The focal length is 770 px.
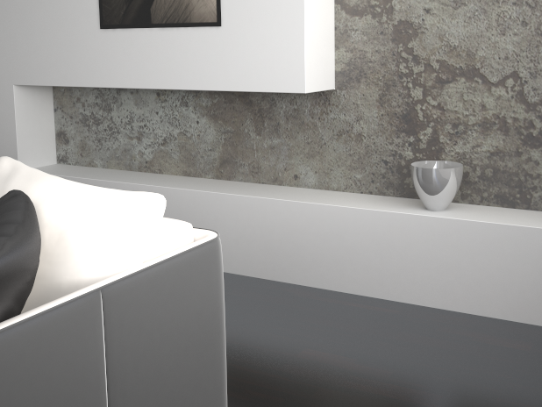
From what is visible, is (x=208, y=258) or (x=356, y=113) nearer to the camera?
(x=208, y=258)

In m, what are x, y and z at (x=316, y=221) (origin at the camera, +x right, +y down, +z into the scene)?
(0.20, 0.08, 3.43)

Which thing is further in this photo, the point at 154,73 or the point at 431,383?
the point at 154,73

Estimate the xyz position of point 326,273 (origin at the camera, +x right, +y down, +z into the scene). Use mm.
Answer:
(248, 307, 3452)

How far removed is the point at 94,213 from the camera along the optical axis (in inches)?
63.7

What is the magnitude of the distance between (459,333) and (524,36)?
1218 millimetres

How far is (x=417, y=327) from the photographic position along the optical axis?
3.00 metres

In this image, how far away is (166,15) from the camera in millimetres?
3645

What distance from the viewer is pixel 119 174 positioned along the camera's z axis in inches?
167

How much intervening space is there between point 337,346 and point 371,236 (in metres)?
0.62

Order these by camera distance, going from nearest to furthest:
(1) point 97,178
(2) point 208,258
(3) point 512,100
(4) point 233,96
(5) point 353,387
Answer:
(2) point 208,258 < (5) point 353,387 < (3) point 512,100 < (4) point 233,96 < (1) point 97,178

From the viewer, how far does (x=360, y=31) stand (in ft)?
11.3

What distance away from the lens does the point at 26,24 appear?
4.15 m

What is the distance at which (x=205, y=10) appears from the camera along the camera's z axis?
3521 millimetres

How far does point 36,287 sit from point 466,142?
2167 mm

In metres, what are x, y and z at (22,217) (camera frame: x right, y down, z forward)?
(-0.46, 0.03, 1.45)

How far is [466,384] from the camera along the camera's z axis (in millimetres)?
2518

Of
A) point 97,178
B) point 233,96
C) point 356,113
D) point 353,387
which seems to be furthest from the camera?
point 97,178

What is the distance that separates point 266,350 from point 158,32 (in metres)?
1.69

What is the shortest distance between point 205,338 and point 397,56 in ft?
6.52

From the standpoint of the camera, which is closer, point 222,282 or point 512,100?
point 222,282

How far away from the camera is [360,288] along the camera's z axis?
3.38 meters

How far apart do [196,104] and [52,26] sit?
874 millimetres
